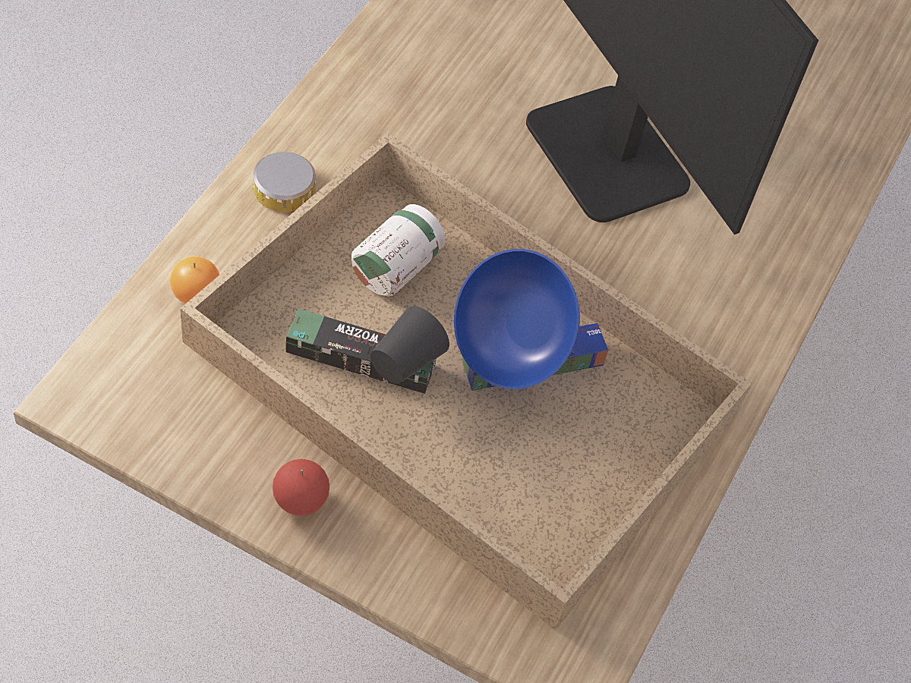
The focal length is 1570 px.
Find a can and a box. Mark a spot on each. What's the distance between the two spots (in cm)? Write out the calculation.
Can: pixel (284, 181), depth ≈ 213.0 cm
Box: pixel (344, 347), depth ≈ 198.4 cm
Offset in the image plane ≈ 24.3 cm
Depth offset = 213.0 - 198.4 = 14.6 cm
Distance = √(offset in the image plane² + depth offset²) = √(24.3² + 14.6²) = 28.3 cm
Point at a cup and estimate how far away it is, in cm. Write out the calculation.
Location: (409, 345)
Edges: (381, 375), (436, 319)
Span in pixels = √((436 - 381)² + (375 - 319)²) = 78 px
Physical span ≈ 9.7 cm
Depth = focal length × physical span / span in pixels = 1570 × 9.7 / 78 = 195.2 cm
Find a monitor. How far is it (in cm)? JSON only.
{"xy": [691, 95], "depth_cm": 199.1}
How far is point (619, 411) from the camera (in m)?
2.018
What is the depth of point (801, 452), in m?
2.854
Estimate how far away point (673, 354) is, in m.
2.023
